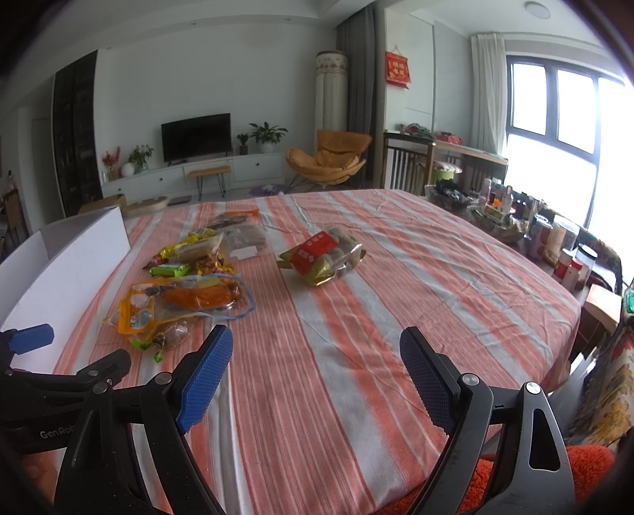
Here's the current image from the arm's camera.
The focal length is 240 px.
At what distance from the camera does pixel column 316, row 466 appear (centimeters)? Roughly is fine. 13
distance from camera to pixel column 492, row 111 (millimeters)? 1989
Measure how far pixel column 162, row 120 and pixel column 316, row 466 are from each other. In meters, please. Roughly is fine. 3.35
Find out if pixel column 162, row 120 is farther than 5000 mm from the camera No
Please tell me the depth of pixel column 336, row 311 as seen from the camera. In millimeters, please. 289
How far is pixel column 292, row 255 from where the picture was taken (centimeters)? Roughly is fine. 32
